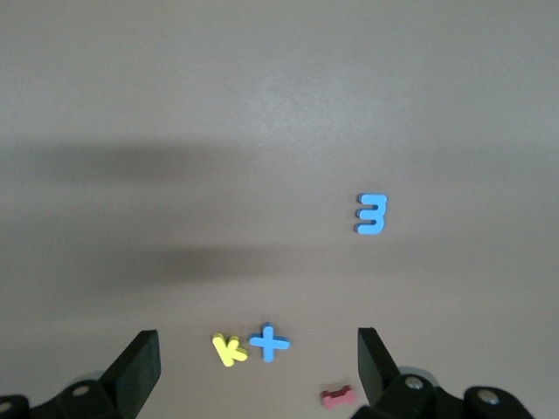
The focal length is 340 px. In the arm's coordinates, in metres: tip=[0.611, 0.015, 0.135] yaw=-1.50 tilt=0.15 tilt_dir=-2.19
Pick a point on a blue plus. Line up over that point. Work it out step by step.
Blue plus: at (269, 343)
Where the gripper would land: (249, 246)
Offset right in the image ≈ 0.016 m
Offset up in the image ≈ -0.093 m
Image right, in the arm's axes = (cos(yaw), sin(yaw)) = (cos(-1.50), sin(-1.50)) = (0.071, -0.997)
Image up, in the arm's axes = (-sin(yaw), cos(yaw)) = (0.997, 0.071)
Move = offset right × image right + offset up × image up = 0.016 × (0.071, -0.997) + (-0.093) × (0.997, 0.071) = (-0.092, -0.023) m
Goal = tip + move = (0.611, 0.015) + (-0.092, -0.023) = (0.519, -0.008) m
Length of the move = √((-0.092)² + (-0.023)²) = 0.095 m
Lined up before moving (within 0.02 m)? 0.095 ≥ 0.02, so no
